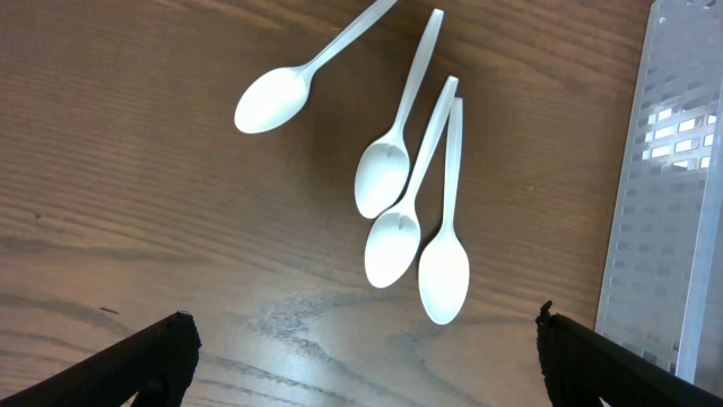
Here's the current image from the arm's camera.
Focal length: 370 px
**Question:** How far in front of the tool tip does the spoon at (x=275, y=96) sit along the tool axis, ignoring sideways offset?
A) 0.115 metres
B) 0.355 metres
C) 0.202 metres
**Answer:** C) 0.202 metres

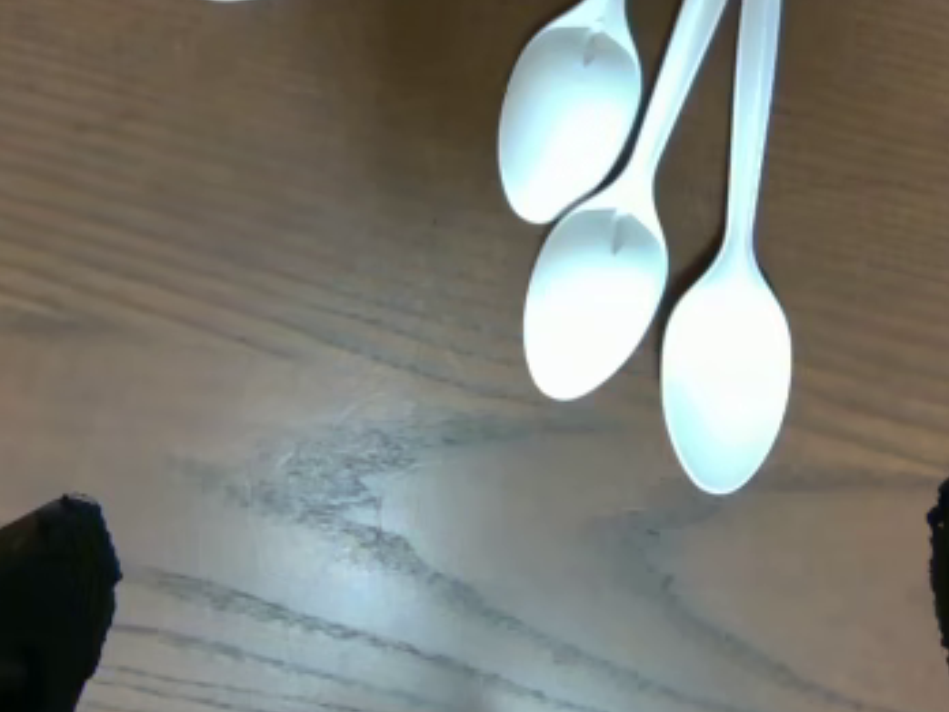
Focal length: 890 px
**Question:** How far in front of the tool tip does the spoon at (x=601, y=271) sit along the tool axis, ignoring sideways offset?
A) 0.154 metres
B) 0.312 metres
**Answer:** A) 0.154 metres

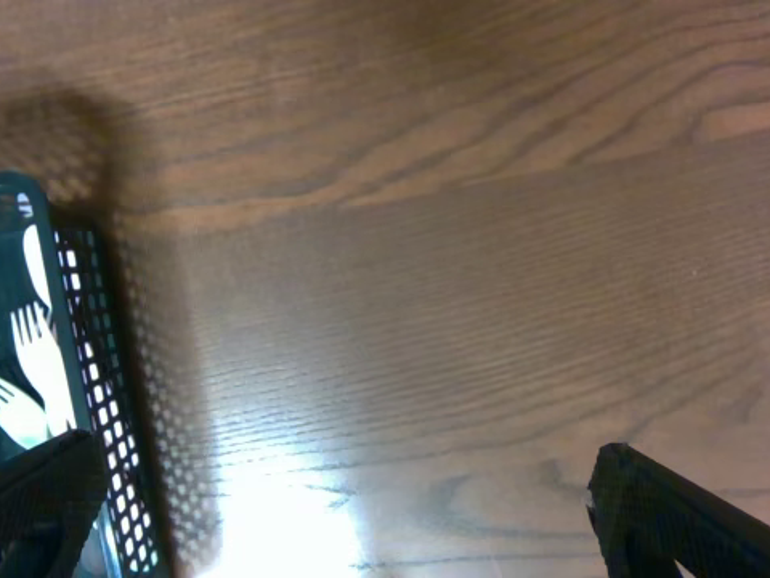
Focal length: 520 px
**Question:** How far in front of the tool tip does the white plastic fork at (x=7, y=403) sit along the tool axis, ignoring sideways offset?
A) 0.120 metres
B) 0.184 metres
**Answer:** B) 0.184 metres

